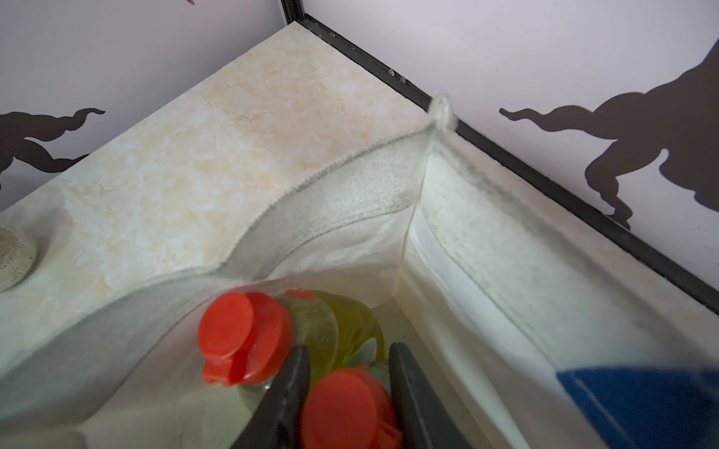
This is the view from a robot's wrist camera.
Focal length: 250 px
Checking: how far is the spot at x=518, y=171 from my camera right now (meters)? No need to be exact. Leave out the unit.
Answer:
0.34
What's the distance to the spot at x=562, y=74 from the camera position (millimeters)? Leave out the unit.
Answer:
273
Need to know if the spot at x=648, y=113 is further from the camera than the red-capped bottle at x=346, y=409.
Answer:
Yes
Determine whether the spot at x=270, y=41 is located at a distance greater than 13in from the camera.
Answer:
Yes
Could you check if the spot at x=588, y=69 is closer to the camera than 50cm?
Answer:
Yes
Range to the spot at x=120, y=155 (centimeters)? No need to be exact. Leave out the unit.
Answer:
39
